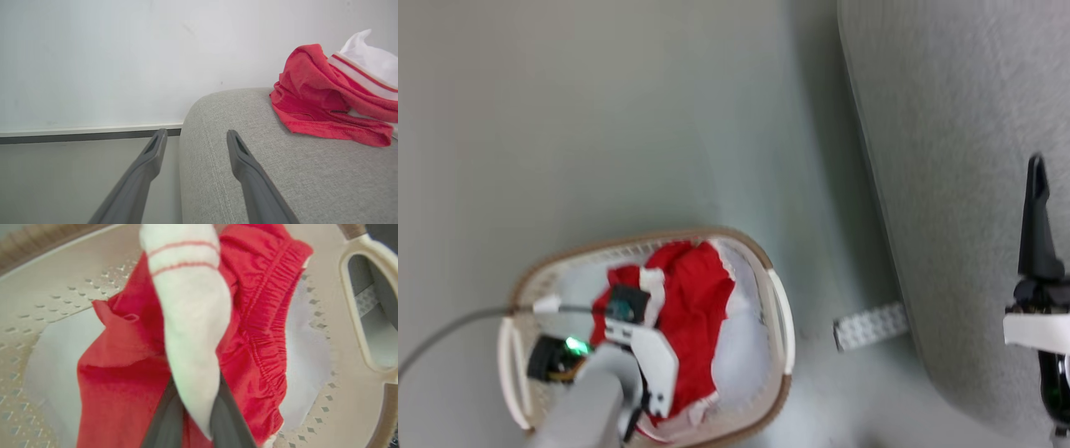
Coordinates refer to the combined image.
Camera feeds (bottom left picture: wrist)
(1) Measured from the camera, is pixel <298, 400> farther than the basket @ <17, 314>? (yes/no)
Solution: Yes.
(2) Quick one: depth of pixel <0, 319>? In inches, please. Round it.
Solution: Pixel <0, 319> sits about 4 in away.
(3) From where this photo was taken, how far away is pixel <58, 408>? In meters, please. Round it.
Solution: 0.16 m.
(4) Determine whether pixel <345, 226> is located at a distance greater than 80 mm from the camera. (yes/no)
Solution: Yes.
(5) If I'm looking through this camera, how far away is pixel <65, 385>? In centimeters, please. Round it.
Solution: The depth is 16 cm.
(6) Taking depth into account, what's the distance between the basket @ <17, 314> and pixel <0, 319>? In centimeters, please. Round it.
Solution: 1 cm
